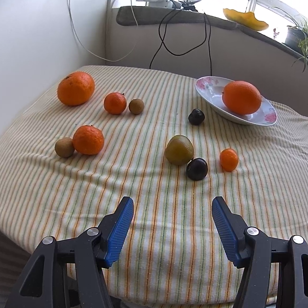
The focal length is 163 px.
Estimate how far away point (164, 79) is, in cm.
35.1
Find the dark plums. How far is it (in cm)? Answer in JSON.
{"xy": [196, 168], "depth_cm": 17.4}
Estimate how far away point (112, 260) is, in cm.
6.5
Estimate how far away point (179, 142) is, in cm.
18.2
